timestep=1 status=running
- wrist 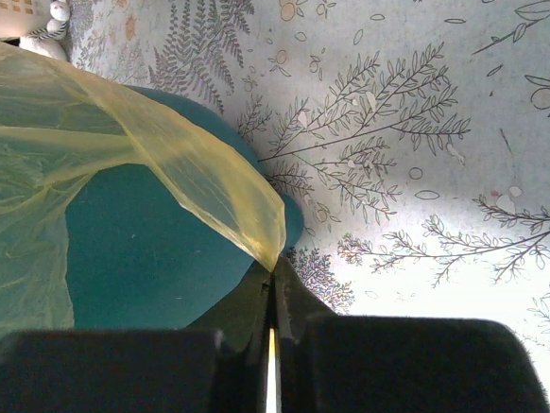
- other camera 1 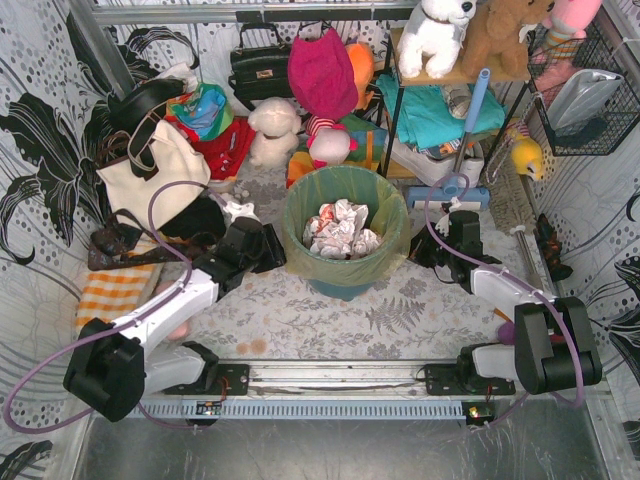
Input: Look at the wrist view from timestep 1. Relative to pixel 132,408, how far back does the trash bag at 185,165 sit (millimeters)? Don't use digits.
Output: one hundred fifteen millimetres
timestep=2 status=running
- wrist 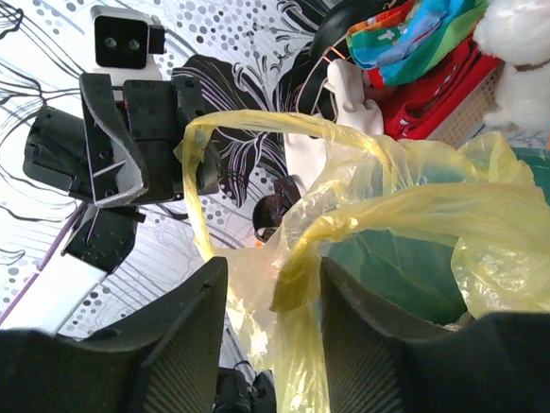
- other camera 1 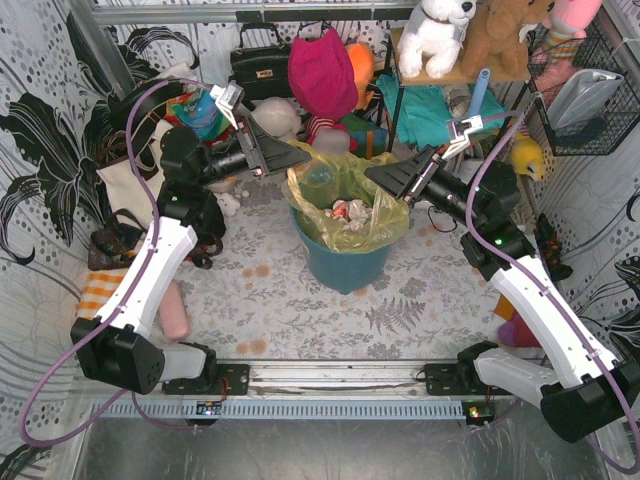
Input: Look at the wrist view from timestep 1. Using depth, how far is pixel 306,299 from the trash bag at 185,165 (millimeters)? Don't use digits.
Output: seventy-seven millimetres
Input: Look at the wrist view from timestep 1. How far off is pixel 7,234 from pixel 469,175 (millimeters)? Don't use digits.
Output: one hundred seventy-one millimetres
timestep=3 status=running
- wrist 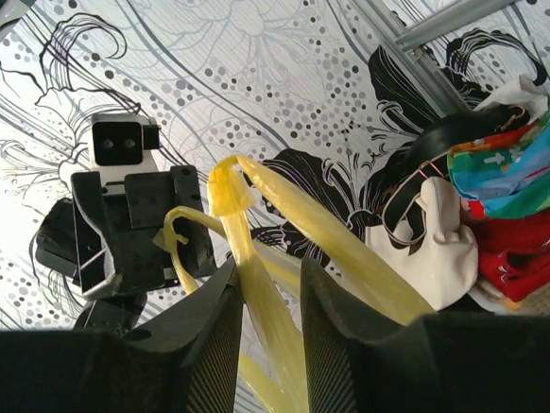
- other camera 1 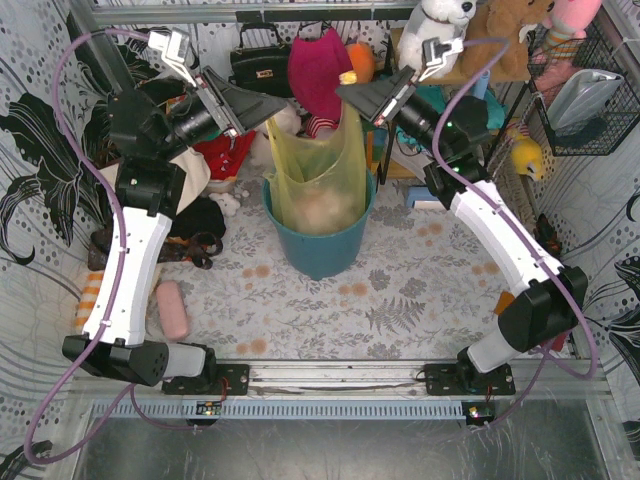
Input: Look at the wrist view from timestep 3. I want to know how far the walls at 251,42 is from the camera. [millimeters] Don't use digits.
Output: seven hundred nineteen millimetres
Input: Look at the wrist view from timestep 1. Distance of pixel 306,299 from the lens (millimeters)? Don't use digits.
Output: ninety-six millimetres
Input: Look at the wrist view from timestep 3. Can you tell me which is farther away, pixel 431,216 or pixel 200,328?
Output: pixel 431,216
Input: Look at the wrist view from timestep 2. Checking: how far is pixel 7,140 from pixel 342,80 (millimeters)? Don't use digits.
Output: six hundred twenty millimetres
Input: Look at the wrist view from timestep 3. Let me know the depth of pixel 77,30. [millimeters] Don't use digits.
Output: six hundred sixty-five millimetres
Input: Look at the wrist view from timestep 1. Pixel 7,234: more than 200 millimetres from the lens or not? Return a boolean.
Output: false
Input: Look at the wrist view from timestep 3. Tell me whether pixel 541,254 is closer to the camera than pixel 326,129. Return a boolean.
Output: true
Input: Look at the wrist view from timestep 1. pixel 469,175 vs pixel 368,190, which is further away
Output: pixel 368,190
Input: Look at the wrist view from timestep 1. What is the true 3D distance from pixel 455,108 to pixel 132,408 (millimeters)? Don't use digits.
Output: one hundred sixty-four millimetres
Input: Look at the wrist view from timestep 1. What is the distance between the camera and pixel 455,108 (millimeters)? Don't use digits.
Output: one hundred fifty-five millimetres
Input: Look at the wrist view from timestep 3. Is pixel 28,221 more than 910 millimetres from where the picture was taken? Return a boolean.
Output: false
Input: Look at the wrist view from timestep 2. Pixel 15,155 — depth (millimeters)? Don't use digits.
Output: six hundred seventy-five millimetres
